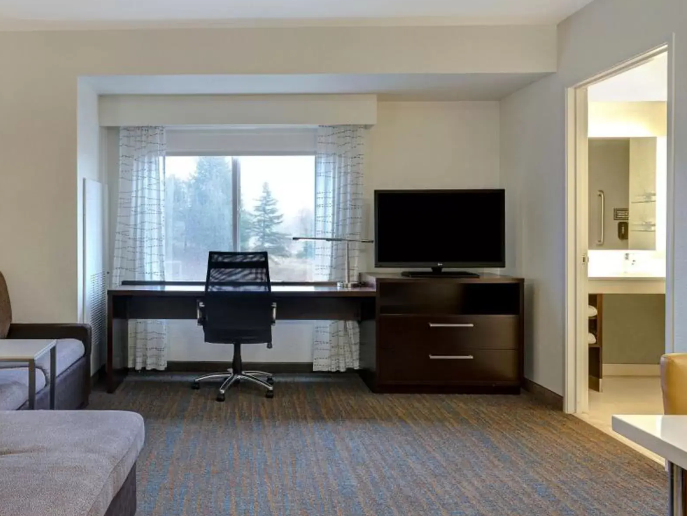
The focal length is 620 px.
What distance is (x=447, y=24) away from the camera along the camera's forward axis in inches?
173

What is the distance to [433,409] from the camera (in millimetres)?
4429

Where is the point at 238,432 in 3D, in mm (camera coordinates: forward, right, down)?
(3648, -630, 1022)

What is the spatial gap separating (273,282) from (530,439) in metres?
2.26

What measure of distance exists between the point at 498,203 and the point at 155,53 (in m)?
2.81

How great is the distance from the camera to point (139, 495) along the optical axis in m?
2.67

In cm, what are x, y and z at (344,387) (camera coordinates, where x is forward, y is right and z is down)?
(491, -2, 99)

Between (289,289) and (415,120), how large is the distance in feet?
5.86

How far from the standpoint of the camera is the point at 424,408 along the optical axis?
14.5ft

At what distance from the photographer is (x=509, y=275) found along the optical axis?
5.35m

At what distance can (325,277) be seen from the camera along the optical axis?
523 centimetres

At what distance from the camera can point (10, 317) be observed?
394 cm

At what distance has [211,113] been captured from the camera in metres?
4.84

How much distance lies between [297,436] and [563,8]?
3143 millimetres

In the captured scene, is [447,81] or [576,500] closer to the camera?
[576,500]

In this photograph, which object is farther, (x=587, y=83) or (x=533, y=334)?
(x=533, y=334)

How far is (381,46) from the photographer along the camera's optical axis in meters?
4.34

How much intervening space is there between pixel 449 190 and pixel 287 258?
1407 millimetres

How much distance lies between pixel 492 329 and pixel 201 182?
255cm

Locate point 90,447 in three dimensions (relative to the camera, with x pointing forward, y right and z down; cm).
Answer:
(186, -79, 60)

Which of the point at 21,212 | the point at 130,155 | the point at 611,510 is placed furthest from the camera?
the point at 130,155

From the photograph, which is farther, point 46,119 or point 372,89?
point 372,89

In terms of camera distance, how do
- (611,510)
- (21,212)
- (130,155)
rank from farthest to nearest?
(130,155) → (21,212) → (611,510)
